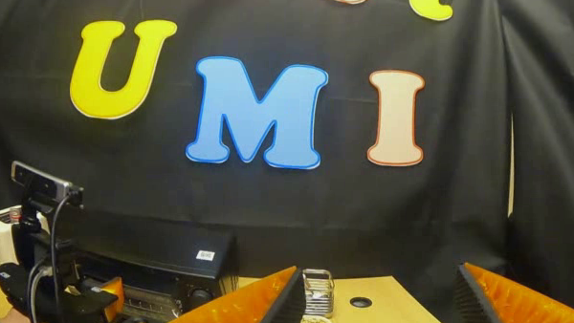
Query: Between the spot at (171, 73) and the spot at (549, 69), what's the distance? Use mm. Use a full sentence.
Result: The spot at (549, 69) lies at a distance from the spot at (171, 73) of about 1083mm.
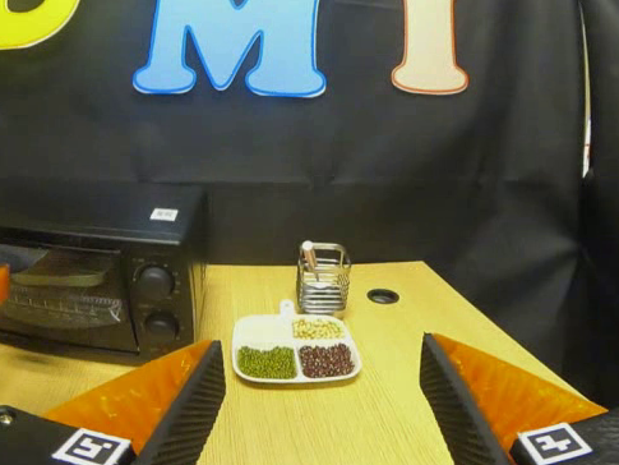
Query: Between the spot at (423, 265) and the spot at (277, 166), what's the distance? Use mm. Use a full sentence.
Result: The spot at (277, 166) lies at a distance from the spot at (423, 265) of about 383mm.
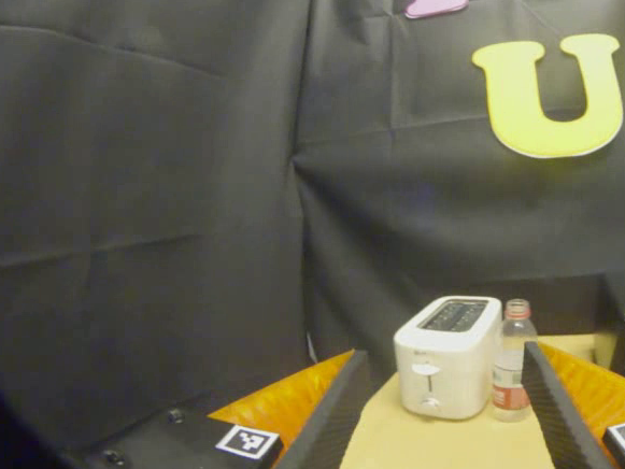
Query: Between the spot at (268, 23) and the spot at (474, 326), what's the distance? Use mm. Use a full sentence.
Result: The spot at (474, 326) lies at a distance from the spot at (268, 23) of about 1021mm.
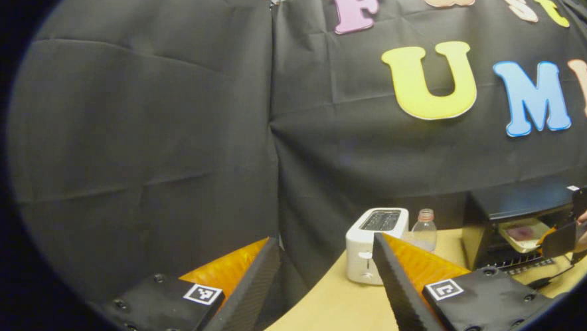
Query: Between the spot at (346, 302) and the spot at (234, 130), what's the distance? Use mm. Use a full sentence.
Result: The spot at (234, 130) lies at a distance from the spot at (346, 302) of about 712mm.
